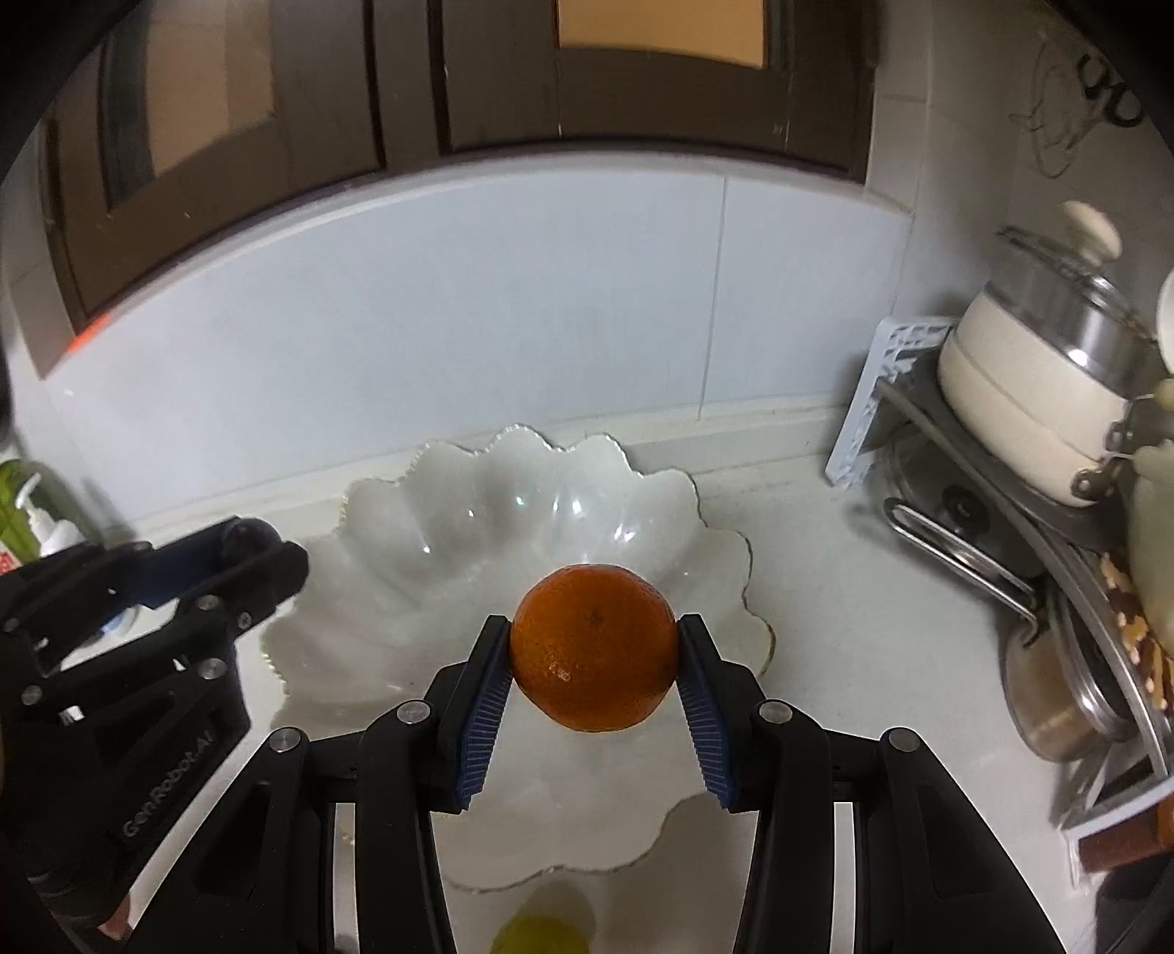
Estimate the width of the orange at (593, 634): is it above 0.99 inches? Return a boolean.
true
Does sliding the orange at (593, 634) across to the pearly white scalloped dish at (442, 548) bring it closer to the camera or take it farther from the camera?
farther
